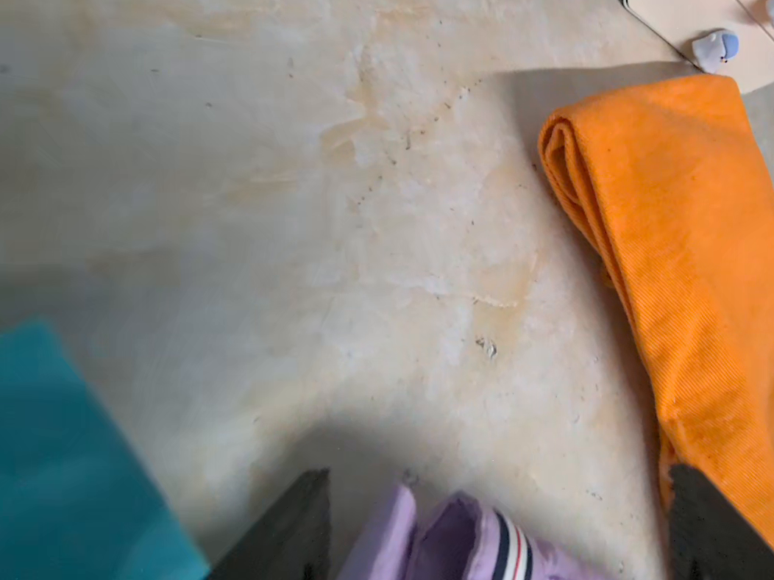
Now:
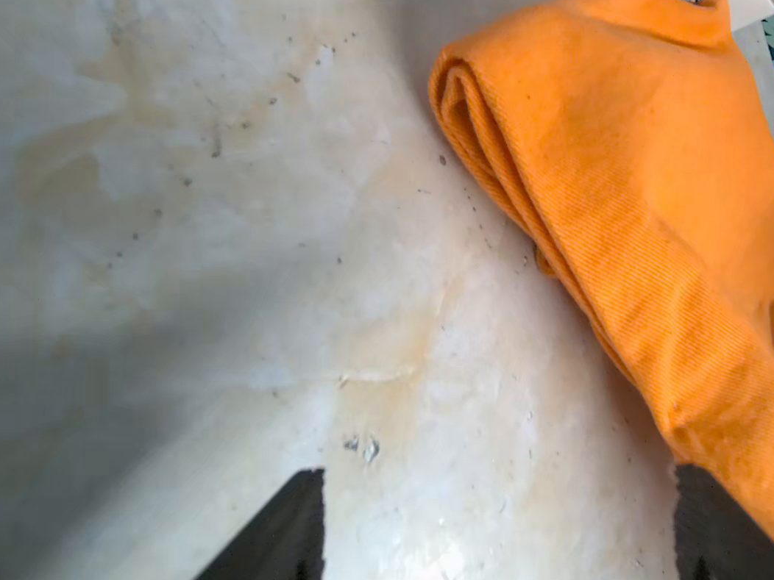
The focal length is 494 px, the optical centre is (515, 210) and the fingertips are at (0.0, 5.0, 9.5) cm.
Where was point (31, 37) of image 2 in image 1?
[326, 75]
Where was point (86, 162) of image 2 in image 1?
[349, 145]
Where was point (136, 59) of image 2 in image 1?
[371, 90]
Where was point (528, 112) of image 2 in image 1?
[608, 160]
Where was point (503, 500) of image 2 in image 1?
[577, 414]
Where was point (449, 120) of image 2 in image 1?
[550, 160]
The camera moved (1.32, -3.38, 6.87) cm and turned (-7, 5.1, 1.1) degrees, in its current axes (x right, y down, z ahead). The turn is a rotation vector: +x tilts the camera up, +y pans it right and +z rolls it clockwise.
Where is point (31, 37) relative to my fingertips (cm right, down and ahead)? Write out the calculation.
Match in image 1: (326, 75)
Lens distortion: small
With the camera's turn undone = (326, 75) rotated by (7, -5.1, -1.1) degrees = (261, 5)
Parallax in x = 261 - 31 = 230 px
Pixels from centre = 261 - 515 = -254 px
Depth = (focal length × move right - pixels from centre × move ahead) / parallax = (494 × 1.32 - (-254) × 6.87) / 230 = (652.08 - (-1744.98)) / 230 = 2397.06 / 230 = 10.4 cm
Right of the camera = (x - centre x) × depth / focal length = (31 - 515) × 10.4 / 494 = -10.2 cm
Down from the camera = (y - centre y) × depth / focal length = (37 - 210) × 10.4 / 494 = -3.6 cm
Offset = (right, down, depth) - fingertips = (-10.2, -3.6, 10.4) - (0.0, 5.0, 9.5) = (-10.2, -8.6, 0.9) cm
Would closing now pinch that exact spot? no
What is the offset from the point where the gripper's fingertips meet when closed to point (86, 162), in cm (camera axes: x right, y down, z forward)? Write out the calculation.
Match in image 1: (349, 145)
Lens distortion: small
With the camera's turn undone = (349, 145) rotated by (7, -5.1, -1.1) degrees = (292, 83)
Parallax in x = 292 - 86 = 206 px
Pixels from centre = 292 - 515 = -223 px
Depth = (focal length × move right - pixels from centre × move ahead) / parallax = (494 × 1.32 - (-223) × 6.87) / 206 = (652.08 - (-1532.01)) / 206 = 2184.09 / 206 = 10.6 cm
Right of the camera = (x - centre x) × depth / focal length = (86 - 515) × 10.6 / 494 = -9.2 cm
Down from the camera = (y - centre y) × depth / focal length = (162 - 210) × 10.6 / 494 = -1.0 cm
Offset = (right, down, depth) - fingertips = (-9.2, -1.0, 10.6) - (0.0, 5.0, 9.5) = (-9.2, -6.0, 1.1) cm
Would closing now pinch that exact spot? no
